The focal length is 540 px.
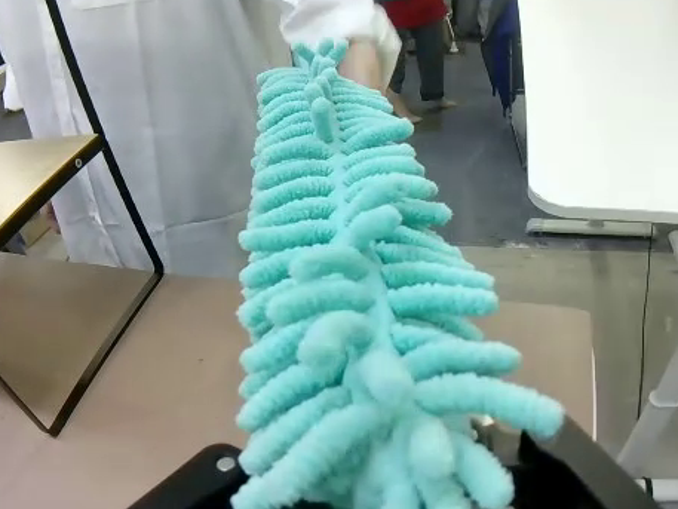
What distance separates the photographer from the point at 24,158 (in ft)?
1.36

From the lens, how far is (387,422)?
8.5 centimetres

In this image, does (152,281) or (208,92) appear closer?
(152,281)

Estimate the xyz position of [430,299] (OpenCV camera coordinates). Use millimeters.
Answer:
(18, 9, 105)

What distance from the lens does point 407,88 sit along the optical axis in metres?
2.69

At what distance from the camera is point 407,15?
6.968 ft

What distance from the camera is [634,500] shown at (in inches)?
3.02

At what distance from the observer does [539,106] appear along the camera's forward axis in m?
0.67

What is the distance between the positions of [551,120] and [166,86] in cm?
47.4

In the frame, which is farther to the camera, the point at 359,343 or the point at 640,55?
the point at 640,55

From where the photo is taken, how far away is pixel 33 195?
0.36 meters

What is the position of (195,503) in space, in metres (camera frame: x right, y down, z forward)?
(-0.026, 0.045, 0.087)

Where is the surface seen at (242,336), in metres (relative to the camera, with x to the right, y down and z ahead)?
(-0.080, 0.068, 0.437)

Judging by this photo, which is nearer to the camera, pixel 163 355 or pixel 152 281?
pixel 163 355

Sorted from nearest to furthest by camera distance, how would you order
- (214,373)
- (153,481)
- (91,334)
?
(153,481), (214,373), (91,334)

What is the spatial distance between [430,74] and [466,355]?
2.47 metres

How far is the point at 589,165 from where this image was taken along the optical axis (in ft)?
1.79

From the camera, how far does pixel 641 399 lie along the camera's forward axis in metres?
1.16

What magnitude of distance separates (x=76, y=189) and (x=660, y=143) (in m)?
0.76

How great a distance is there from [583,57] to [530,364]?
0.65 m

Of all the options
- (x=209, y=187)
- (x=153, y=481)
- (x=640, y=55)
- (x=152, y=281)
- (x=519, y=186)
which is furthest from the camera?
(x=519, y=186)

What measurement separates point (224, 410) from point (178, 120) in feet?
1.18

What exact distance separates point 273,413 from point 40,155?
0.42 metres
